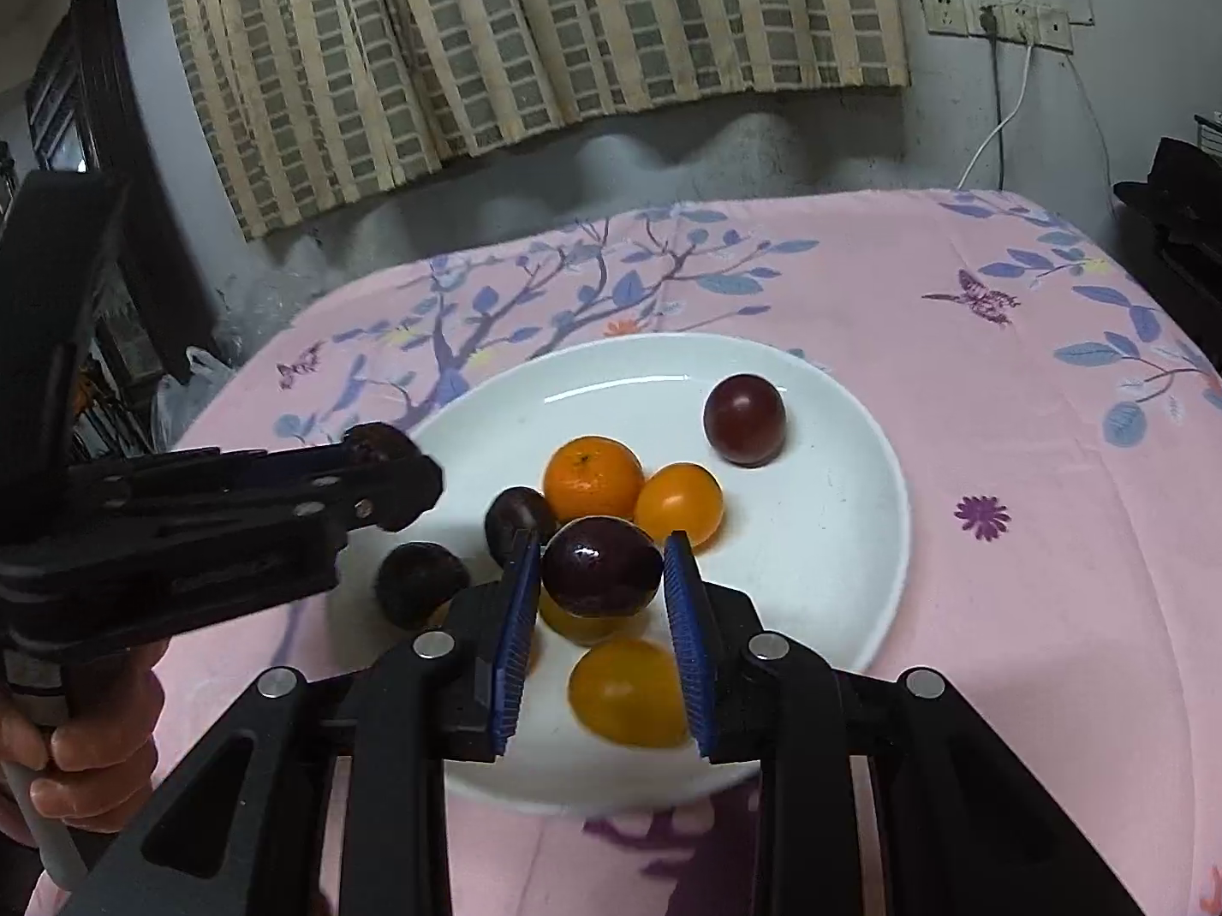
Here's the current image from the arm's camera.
### Across, is the dark cherry near [744, 412] bigger than 1 inch?
Yep

### Between the dark cherry near [744, 412] and the round white plate near [811, 539], how far is it, in inches?
2.5 inches

### The dark purple fruit near [601, 566] or the round white plate: which one is nearer the camera?
The dark purple fruit

